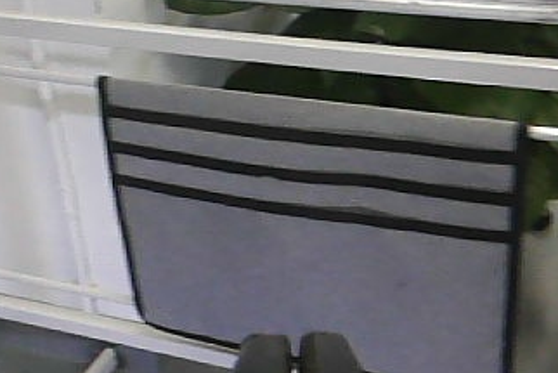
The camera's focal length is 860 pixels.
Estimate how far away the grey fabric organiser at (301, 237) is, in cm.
86.6
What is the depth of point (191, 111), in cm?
79.3
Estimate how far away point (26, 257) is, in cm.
117.4
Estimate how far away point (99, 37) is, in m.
0.816
